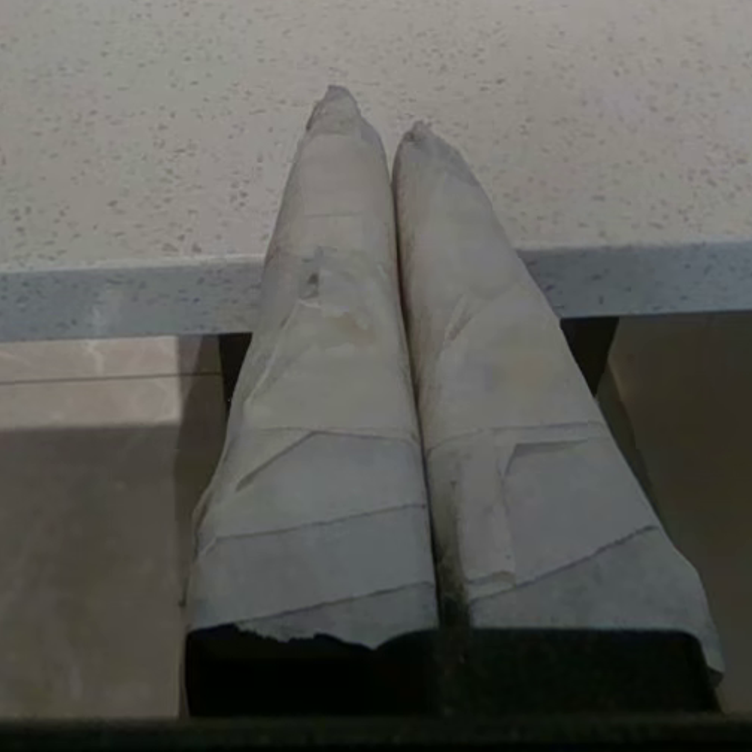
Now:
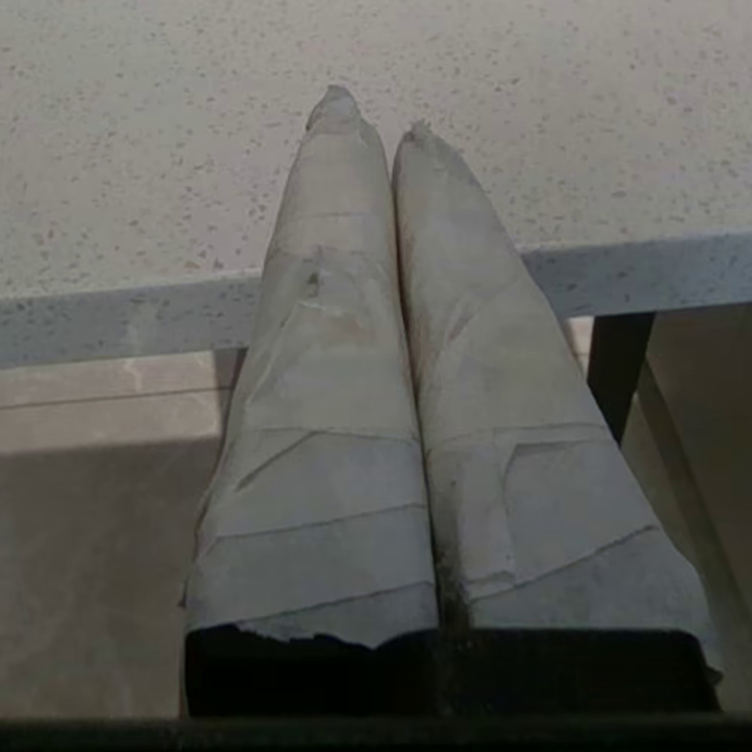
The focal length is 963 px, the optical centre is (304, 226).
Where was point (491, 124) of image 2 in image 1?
[475, 122]
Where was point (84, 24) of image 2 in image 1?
[69, 0]
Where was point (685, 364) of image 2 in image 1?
[644, 369]
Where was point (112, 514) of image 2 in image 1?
[68, 496]
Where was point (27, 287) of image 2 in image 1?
[2, 262]
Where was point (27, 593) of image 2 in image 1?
out of view
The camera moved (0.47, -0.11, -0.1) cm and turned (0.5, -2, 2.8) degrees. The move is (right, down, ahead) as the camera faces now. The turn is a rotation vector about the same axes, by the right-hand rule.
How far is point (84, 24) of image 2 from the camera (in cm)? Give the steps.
In image 1: (69, 0)
Lens distortion: small
With the camera's turn undone = (69, 0) rotated by (-0.5, 2, -2.8) degrees = (94, 21)
Shift in x = 94 - 84 = 10 px
Pixels from centre = 94 - 304 = -210 px
Depth = (focal length * move right - pixels from centre * move ahead) / shift = (963 * 0.47 - (-210) * (-0.1)) / 10 = (452.61 - 21) / 10 = 431.61 / 10 = 43.2 cm
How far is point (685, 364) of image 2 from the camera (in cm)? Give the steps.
In image 1: (644, 369)
Lens distortion: small
With the camera's turn undone = (644, 369) rotated by (-0.5, 2, -2.8) degrees = (690, 362)
Shift in x = 690 - 685 = 5 px, too small to triangulate
Estimated depth: about 112.5 cm
